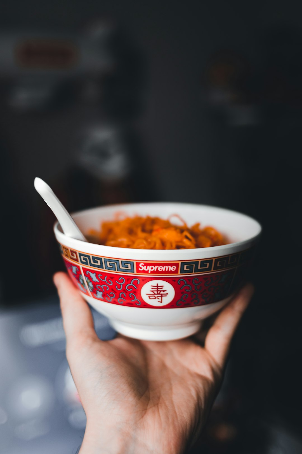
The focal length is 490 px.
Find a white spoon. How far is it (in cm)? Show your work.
Position in the image: (59, 210)
Edges: (35, 178), (81, 240)
Apparent size = √((81 - 35)² + (240 - 178)²) = 77 px
Physical size ≈ 6.5 cm
Distance from the camera = focal length × physical size / apparent size = 490 × 6.5 / 77 = 41.4 cm
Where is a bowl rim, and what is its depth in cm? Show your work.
Position in the image: (160, 250)
Edges: (53, 230), (261, 230)
Apparent size = 261 - 53 = 208 px
Physical size ≈ 16.7 cm
Distance from the camera = focal length × physical size / apparent size = 490 × 16.7 / 208 = 39.3 cm
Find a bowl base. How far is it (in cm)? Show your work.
Position in the image: (155, 332)
Edges: (111, 325), (198, 330)
Apparent size = √((198 - 111)² + (330 - 325)²) = 87 px
Physical size ≈ 7.7 cm
Distance from the camera = focal length × physical size / apparent size = 490 × 7.7 / 87 = 43.4 cm
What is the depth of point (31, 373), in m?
0.53
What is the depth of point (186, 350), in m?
0.48
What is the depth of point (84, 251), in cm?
39.6
